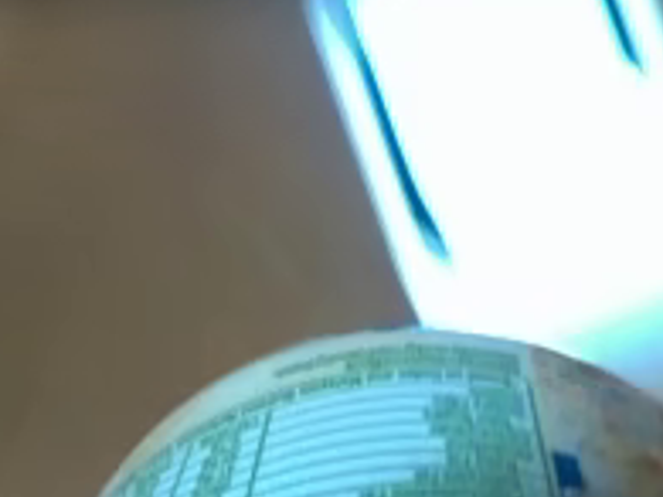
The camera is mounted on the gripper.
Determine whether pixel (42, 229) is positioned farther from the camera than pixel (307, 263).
yes
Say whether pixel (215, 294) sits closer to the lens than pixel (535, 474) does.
no
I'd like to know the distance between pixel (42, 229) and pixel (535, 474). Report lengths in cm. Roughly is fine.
41
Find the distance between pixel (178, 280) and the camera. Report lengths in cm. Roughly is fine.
42
